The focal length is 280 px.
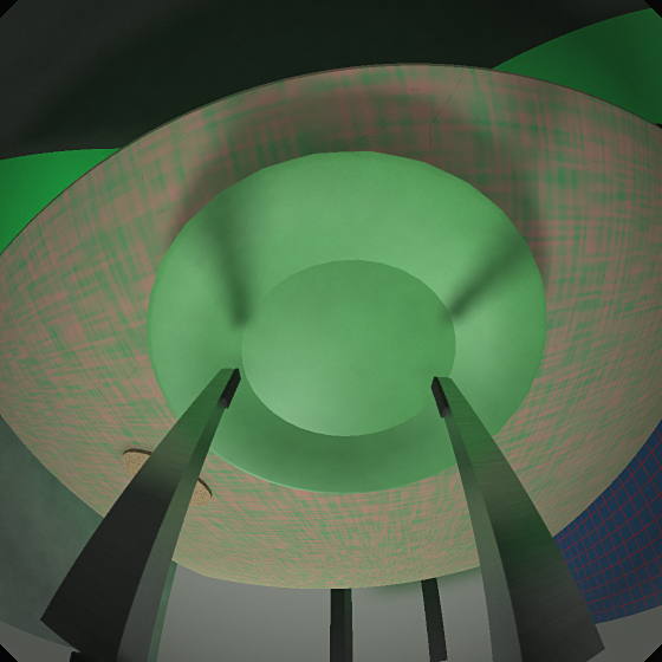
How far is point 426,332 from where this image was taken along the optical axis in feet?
0.419

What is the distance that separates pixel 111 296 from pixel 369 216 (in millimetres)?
138

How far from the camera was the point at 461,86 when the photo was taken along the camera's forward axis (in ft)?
0.244

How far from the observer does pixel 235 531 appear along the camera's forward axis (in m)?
0.287

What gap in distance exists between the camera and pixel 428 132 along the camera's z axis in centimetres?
8.6

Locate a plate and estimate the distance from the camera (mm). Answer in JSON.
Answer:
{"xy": [346, 318], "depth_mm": 124}

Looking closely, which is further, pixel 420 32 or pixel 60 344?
pixel 420 32

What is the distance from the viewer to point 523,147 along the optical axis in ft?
0.277

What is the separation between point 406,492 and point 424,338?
0.165m

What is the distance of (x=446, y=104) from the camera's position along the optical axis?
0.260 ft

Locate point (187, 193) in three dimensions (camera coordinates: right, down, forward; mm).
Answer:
(-60, -58, 99)

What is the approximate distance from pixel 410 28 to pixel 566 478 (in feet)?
2.577

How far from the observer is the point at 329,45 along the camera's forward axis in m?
0.365

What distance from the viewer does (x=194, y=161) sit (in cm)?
9.2

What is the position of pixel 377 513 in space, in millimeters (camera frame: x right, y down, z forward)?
(47, 183, 241)

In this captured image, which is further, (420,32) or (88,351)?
(420,32)

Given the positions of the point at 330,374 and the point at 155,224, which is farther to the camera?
the point at 330,374

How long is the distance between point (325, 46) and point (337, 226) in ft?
1.985
